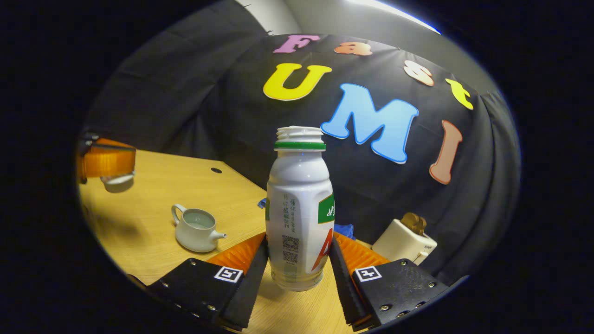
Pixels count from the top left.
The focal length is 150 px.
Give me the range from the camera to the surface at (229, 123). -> Close to 72.7 centimeters.
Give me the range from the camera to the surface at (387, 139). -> Close to 46.9 centimeters.
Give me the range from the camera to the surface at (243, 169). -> Close to 71.6 centimeters.
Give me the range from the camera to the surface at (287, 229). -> Close to 9.3 centimeters.
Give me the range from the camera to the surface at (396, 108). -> Close to 45.5 centimeters.
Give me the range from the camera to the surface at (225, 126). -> Close to 72.8 centimeters.
